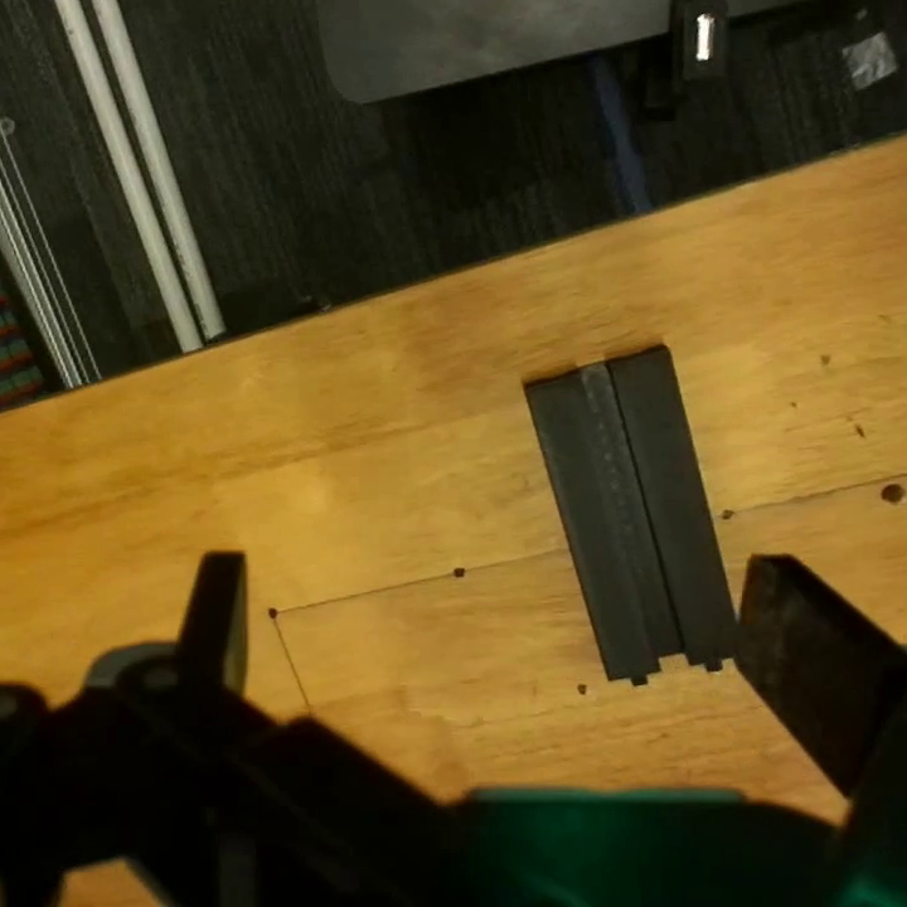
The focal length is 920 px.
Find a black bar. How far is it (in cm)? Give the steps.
Pixel: (640, 373)
Endpoints: (638, 355), (719, 667)
Apparent span = √((719 − 638)² + (667 − 355)²) = 322 px
Actual span ≈ 15.6 cm
Distance = focal length × actual span ÷ apparent span = 920 × 15.6 ÷ 322 = 44.6 cm
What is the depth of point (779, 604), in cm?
14.8
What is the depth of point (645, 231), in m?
0.402
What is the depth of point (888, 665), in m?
0.125
